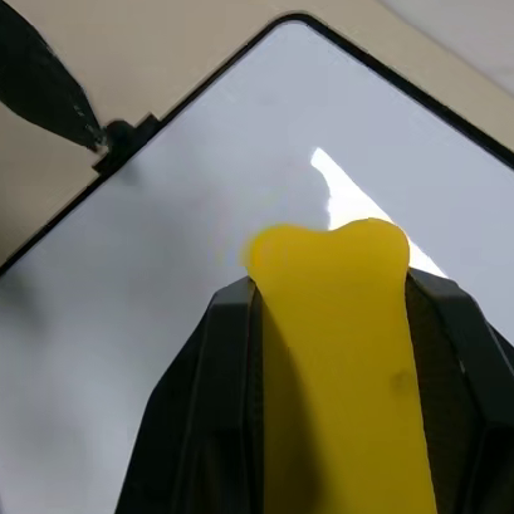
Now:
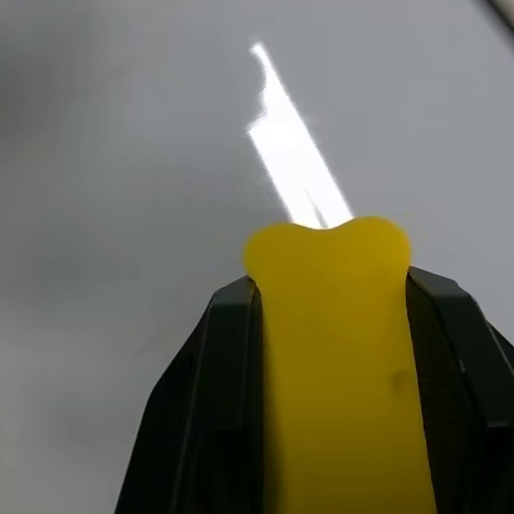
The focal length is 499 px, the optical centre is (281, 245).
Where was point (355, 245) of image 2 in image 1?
moved
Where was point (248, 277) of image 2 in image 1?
on the gripper
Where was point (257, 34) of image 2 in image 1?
hidden
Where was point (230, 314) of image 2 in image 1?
on the gripper
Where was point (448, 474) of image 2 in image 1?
on the gripper
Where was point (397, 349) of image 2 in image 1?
moved
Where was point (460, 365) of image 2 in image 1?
on the gripper
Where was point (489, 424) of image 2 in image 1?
on the gripper
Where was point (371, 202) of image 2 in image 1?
hidden
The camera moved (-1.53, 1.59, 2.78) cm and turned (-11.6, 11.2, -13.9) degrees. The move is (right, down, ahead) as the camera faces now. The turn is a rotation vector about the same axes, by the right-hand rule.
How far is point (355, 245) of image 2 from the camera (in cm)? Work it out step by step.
Match in image 1: it moved, so can't triangulate
Depth by eye ≈ 9.2 cm
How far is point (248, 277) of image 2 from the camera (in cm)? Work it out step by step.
Match in image 1: it moves with the camera, so can't triangulate
Depth by eye ≈ 9.3 cm
